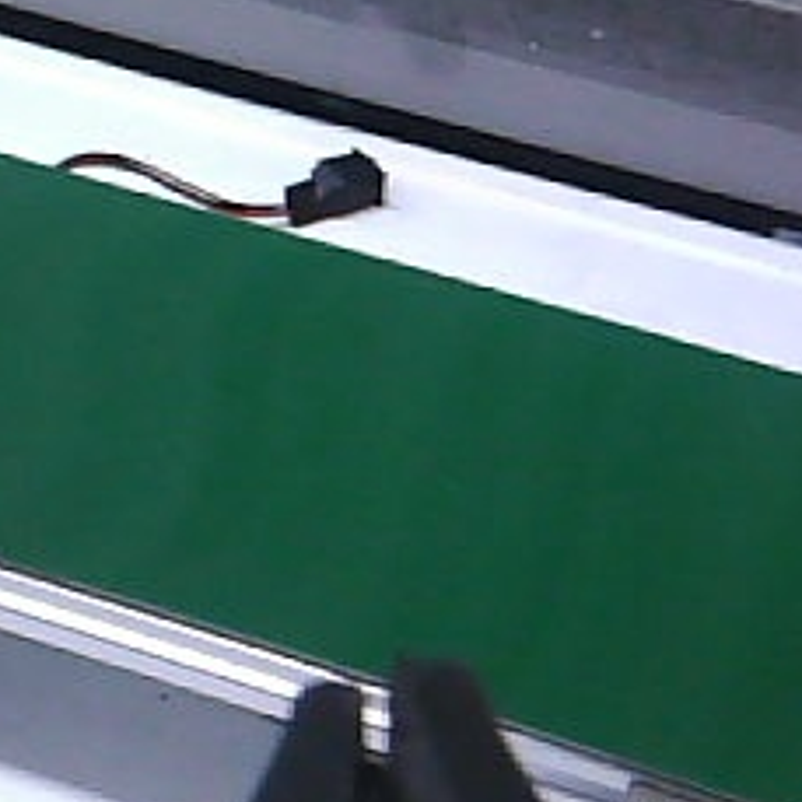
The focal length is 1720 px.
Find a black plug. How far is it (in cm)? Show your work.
Position in the image: (348, 183)
Opposite edges: (286, 199), (381, 175)
Apparent span = √((381 - 286)² + (199 - 175)²) = 98 px
Physical span ≈ 3.7 cm
Distance = focal length × physical span / apparent span = 1720 × 3.7 / 98 = 64.9 cm
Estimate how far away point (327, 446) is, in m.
0.43
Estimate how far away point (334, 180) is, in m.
0.63
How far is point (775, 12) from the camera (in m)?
0.60
